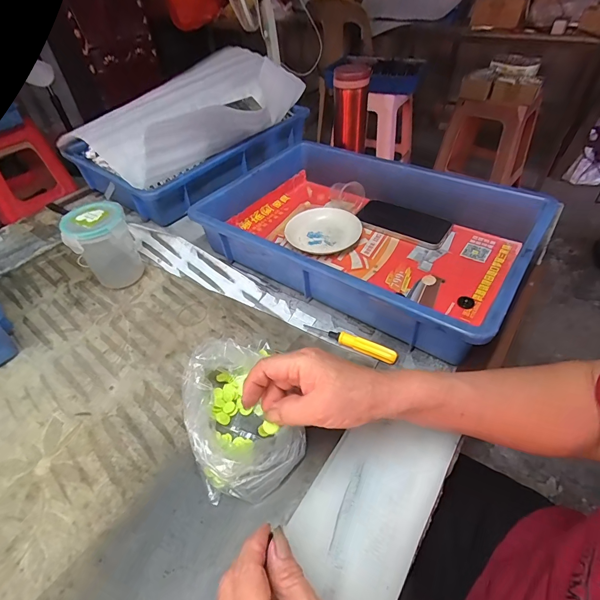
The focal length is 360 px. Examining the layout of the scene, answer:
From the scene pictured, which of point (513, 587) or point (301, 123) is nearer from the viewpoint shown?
point (513, 587)

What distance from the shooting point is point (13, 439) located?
37.1 cm

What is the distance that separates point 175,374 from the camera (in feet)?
1.36

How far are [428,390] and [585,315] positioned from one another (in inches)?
46.37

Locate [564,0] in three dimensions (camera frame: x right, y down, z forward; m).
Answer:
(0.813, -0.919, 1.099)

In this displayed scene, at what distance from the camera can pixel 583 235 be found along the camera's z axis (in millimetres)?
1383

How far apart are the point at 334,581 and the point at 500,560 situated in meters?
0.17

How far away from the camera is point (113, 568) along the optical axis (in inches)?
11.38

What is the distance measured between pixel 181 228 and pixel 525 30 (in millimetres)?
1369

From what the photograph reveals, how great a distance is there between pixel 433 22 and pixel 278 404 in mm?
1665

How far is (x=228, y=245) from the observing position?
1.671 feet

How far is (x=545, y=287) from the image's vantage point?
1271 millimetres

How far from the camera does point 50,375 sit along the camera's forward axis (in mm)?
423

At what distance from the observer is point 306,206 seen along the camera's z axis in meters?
0.63

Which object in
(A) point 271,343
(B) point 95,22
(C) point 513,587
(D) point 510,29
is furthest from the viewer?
(B) point 95,22

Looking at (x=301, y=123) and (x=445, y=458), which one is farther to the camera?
(x=301, y=123)

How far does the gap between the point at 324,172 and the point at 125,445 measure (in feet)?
1.74

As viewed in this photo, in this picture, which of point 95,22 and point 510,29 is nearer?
point 510,29

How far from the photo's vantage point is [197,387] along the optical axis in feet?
1.12

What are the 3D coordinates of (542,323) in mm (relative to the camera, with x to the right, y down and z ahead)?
(770, 74, 1136)

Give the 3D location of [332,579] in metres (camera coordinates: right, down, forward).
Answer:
(0.025, 0.210, 0.269)

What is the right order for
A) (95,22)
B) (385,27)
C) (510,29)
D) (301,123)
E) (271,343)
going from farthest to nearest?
(95,22), (385,27), (510,29), (301,123), (271,343)

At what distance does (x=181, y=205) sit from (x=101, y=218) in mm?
180
